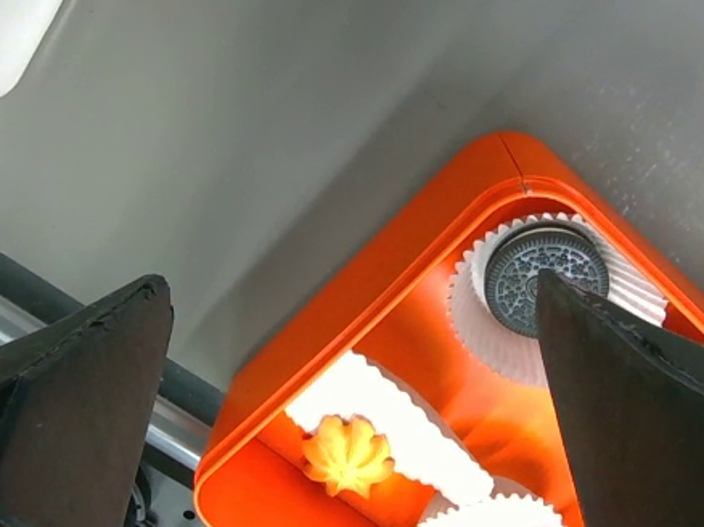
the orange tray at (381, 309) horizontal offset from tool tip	Right by 10 mm
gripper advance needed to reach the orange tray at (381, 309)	20 mm
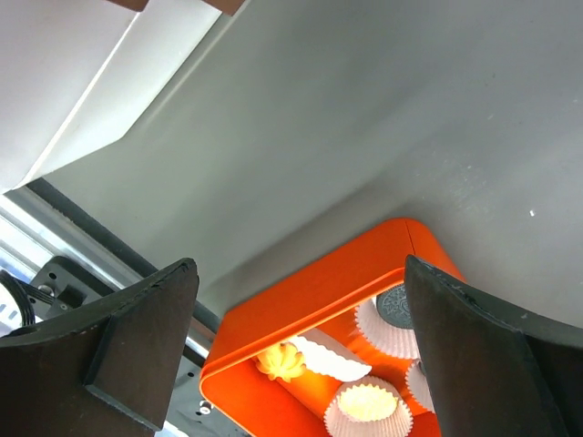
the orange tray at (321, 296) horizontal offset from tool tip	Right by 14 mm
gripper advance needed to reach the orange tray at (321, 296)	20 mm
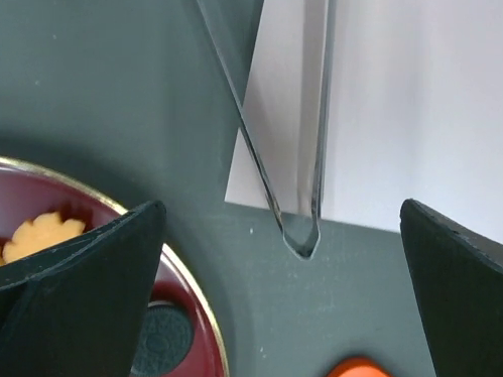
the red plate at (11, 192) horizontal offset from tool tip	Left by 153 mm
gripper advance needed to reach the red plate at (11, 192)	45 mm
